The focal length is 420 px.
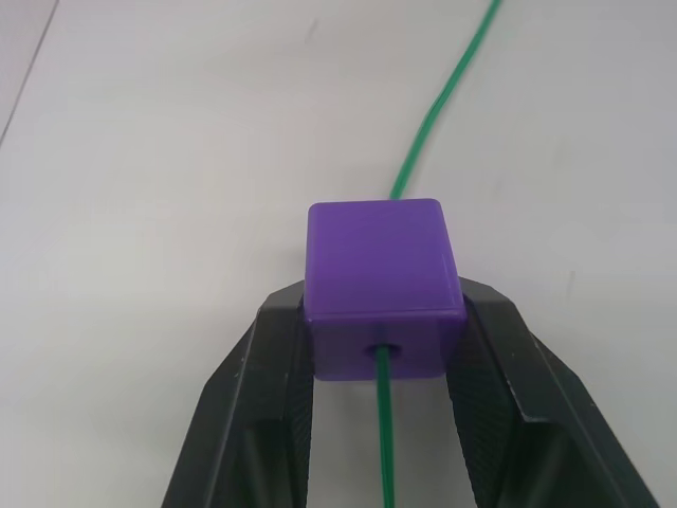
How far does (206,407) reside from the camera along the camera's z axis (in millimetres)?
61

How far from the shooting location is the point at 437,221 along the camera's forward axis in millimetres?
86

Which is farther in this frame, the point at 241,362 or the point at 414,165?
the point at 414,165

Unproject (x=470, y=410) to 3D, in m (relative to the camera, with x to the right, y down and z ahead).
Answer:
(0.023, 0.027, 0.072)

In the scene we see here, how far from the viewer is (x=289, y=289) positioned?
8.7cm

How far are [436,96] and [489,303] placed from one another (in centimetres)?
7.7

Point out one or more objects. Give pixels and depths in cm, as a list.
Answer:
- threaded purple plastic cube (383,284): 7.7 cm

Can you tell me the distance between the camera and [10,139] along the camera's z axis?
0.171 meters

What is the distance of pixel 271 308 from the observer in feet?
0.248

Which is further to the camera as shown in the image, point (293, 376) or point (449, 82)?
point (449, 82)

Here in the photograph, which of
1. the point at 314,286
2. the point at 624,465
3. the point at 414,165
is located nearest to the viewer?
the point at 624,465

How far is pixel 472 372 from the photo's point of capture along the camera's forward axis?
0.071m

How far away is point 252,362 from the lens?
64mm

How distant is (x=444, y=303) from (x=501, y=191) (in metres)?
0.053

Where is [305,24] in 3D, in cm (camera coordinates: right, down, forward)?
(-1.2, -8.3, 15.1)

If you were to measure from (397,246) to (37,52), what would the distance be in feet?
0.658

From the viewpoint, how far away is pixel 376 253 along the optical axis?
81mm

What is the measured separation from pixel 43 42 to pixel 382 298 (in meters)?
0.209
